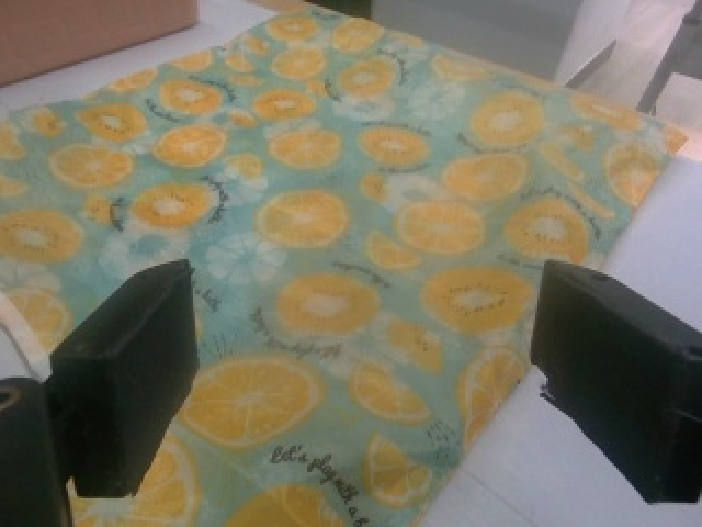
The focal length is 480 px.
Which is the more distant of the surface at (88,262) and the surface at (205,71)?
surface at (205,71)

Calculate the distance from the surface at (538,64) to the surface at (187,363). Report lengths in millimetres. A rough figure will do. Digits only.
1730

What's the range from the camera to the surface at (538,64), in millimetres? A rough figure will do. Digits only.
1563

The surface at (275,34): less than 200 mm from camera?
nope

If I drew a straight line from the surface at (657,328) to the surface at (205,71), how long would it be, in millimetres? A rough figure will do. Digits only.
387

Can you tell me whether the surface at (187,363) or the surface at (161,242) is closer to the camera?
surface at (187,363)

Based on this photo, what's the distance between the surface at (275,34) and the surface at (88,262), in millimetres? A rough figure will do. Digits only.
293

